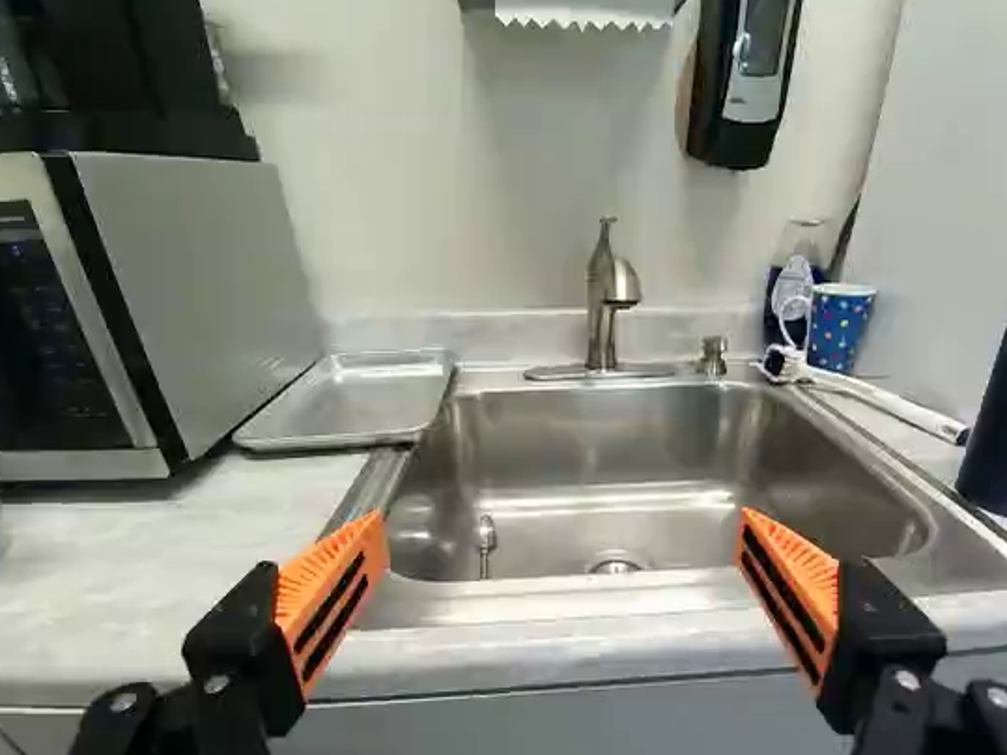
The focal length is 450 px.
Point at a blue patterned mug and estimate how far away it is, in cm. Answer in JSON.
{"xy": [841, 307], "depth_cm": 67.0}
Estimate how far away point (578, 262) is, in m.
0.791
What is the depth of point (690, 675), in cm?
33.0
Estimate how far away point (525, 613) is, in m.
0.334
